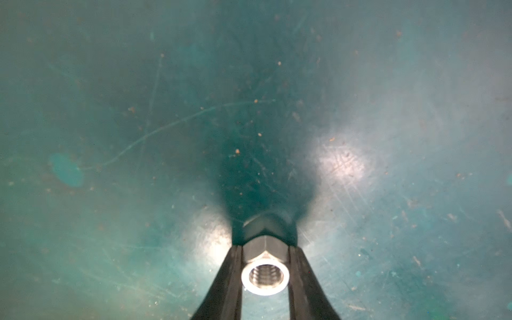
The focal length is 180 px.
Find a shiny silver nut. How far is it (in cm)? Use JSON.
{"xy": [265, 246], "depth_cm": 8.5}
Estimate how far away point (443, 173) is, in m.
0.09
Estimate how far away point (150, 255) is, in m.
0.09
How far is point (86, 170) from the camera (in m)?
0.08
